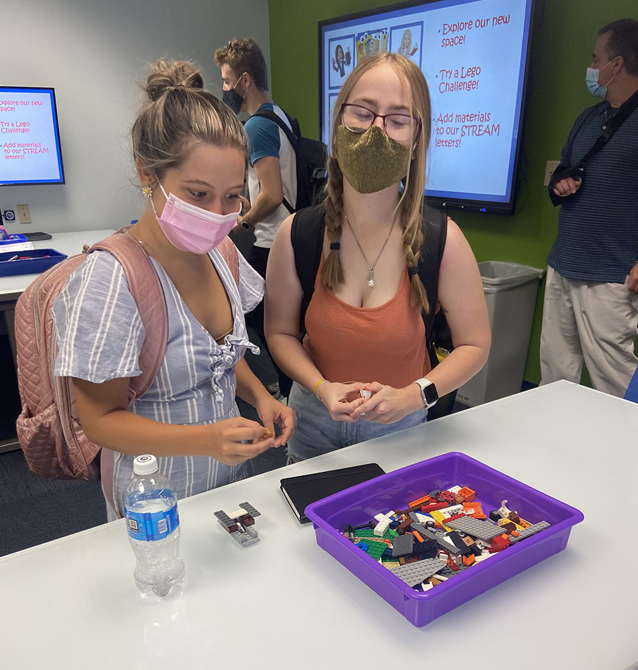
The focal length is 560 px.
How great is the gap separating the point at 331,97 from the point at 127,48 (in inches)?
58.6

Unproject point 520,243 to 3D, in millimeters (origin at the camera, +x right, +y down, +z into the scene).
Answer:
(1088, -495, 3012)

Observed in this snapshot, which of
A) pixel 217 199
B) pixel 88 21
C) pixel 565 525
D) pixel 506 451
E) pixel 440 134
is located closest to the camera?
pixel 565 525

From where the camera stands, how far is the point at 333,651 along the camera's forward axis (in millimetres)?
712

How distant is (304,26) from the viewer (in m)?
4.16

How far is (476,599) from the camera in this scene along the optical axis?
2.59ft

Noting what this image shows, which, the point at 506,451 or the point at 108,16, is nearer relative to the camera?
the point at 506,451

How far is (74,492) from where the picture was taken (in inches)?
91.6

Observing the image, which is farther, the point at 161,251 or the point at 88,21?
the point at 88,21

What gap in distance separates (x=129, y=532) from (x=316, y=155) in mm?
2270

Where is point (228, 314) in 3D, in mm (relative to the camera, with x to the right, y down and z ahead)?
(-184, -41, 1126)

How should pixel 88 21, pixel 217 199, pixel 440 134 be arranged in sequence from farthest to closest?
pixel 88 21 > pixel 440 134 > pixel 217 199

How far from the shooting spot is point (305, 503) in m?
0.98

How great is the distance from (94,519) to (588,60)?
2.91 m

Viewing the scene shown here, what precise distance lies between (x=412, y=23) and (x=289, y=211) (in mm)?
1417

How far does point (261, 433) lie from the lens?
3.00ft

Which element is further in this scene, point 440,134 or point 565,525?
point 440,134

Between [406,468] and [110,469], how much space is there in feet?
1.87

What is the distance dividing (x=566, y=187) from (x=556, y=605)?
2.05 meters

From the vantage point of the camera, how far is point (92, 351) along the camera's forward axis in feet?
2.82

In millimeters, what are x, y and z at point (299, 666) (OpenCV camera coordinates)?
(-24, 410, 689)

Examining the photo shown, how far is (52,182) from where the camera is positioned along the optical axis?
3750 millimetres

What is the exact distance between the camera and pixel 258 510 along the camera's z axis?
1.00 metres
